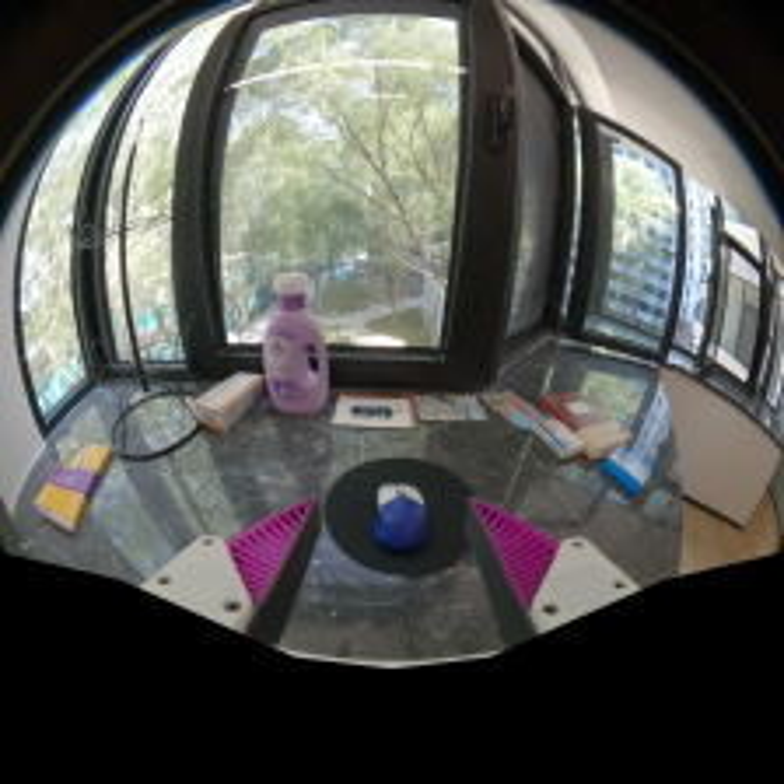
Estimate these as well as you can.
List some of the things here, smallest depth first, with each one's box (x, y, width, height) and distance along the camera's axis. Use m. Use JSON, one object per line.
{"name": "blue computer mouse", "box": [374, 486, 53, 64], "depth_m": 0.340}
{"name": "round black mouse pad", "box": [326, 458, 146, 116], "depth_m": 0.415}
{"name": "blue and white box", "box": [602, 448, 49, 46], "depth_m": 0.434}
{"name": "white and orange box", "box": [196, 371, 66, 63], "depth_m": 0.513}
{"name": "purple detergent bottle", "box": [262, 273, 67, 140], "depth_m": 0.564}
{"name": "white card", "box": [332, 396, 84, 31], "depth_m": 0.620}

